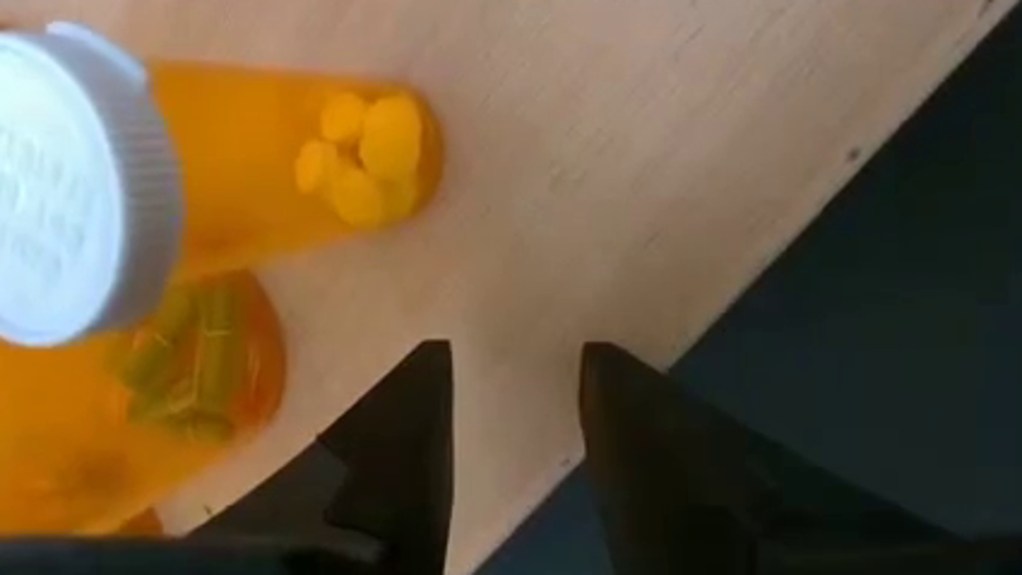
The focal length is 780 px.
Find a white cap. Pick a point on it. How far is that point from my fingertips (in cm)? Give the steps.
Where the fingertips would meet: at (516, 390), depth: about 11.0 cm
White cap: at (44, 172), depth: about 6.0 cm
Ahead = object depth - fingertip depth = 6.0 - 11.0 = -5.0 cm
Right of the fingertips: about -4.1 cm
Down from the fingertips: about -2.5 cm
Straight-line distance = sqrt(ahead^2 + right^2 + down^2) = sqrt((-5.0)^2 + (-4.1)^2 + (-2.5)^2) = 6.9 cm
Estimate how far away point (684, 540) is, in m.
0.072
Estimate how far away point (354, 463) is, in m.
0.071
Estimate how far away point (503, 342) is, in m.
0.111
